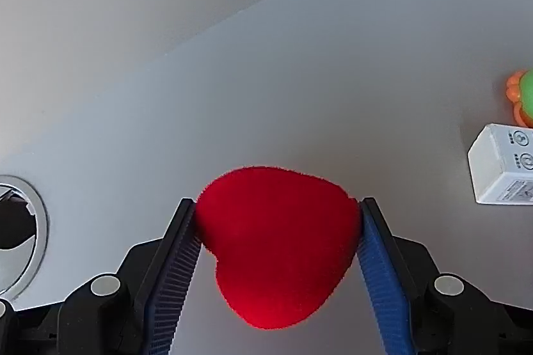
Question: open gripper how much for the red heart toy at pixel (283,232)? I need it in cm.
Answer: 4.2 cm

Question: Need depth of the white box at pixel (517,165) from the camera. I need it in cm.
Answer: 14.3 cm

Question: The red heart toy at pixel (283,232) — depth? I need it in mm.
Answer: 101 mm

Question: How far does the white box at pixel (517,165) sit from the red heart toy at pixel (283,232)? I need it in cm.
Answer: 10.8 cm

